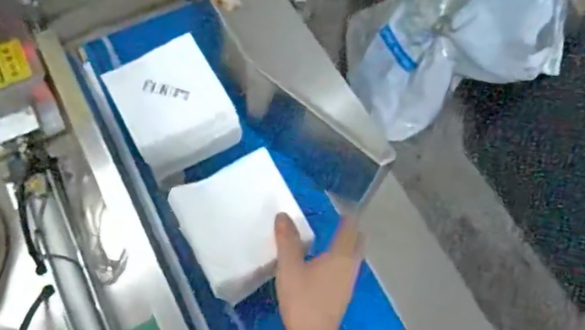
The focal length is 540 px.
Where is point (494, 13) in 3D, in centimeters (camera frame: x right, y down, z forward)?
(45.8, -34.4, 122.9)

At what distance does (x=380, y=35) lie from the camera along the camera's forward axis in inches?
56.11

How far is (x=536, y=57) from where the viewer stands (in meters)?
1.17

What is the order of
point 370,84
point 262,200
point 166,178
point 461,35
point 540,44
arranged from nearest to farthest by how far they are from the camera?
point 262,200 < point 166,178 < point 540,44 < point 461,35 < point 370,84

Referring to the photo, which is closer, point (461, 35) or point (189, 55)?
point (189, 55)

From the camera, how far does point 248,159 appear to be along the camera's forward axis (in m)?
0.58

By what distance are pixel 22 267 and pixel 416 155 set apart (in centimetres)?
112.0

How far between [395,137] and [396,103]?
0.11 m

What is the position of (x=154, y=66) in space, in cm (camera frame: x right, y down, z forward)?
(-16.0, -11.4, 61.3)

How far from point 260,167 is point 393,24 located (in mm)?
940

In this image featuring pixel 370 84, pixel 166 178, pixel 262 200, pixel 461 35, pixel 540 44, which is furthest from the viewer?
pixel 370 84

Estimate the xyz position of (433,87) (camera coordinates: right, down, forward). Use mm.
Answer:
(365, -202, 1405)

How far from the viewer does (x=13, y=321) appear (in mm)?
549

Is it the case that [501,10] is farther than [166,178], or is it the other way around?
[501,10]

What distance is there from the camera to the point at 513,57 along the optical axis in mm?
1214

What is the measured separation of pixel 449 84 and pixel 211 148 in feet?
3.09

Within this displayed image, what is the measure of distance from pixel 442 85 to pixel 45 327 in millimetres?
1115

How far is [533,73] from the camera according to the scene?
1.18 metres

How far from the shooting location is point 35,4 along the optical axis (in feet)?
2.23

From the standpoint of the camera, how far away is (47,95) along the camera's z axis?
653mm

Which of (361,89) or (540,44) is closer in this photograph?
(540,44)

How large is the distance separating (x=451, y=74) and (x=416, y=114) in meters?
0.14

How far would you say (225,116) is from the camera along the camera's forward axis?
61.4 centimetres
